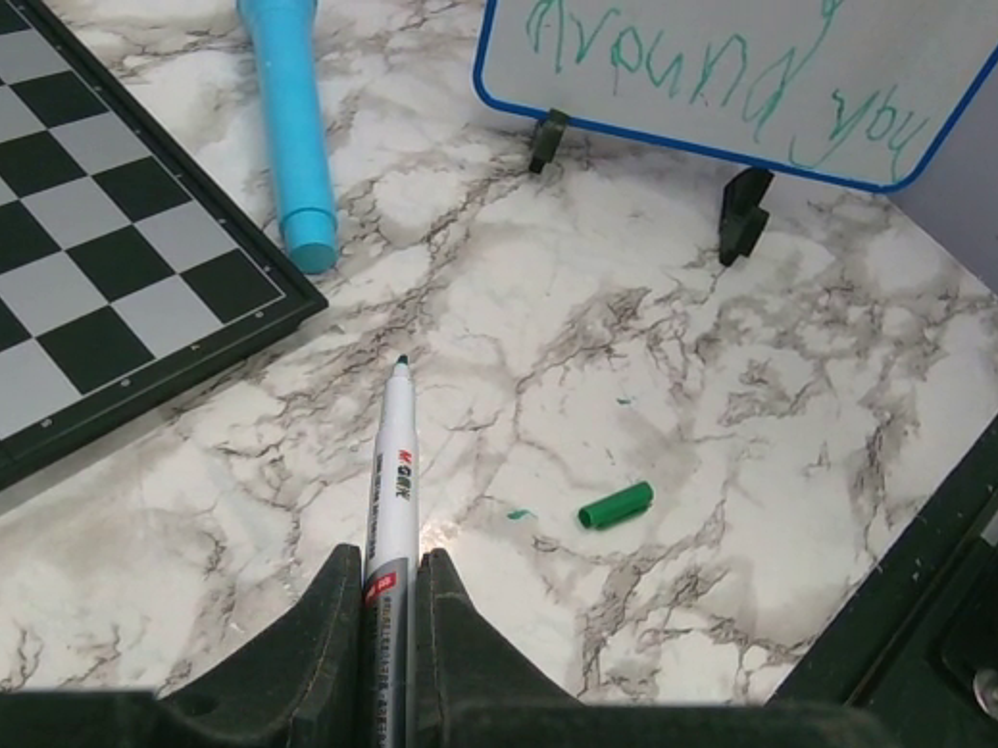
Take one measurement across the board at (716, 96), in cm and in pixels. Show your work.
True size ≈ 29.6 cm
Edges: (481, 96), (972, 96)
Size in pixels = 972 - 481 = 491 px
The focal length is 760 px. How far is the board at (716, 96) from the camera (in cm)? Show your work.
Depth = focal length * true size / size in pixels = 760 * 29.6 / 491 = 45.8 cm
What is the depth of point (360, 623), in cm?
10.2
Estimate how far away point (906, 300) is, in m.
0.55
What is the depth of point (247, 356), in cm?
36.1
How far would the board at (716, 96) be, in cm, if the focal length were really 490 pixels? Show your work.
Depth = focal length * true size / size in pixels = 490 * 29.6 / 491 = 29.5 cm
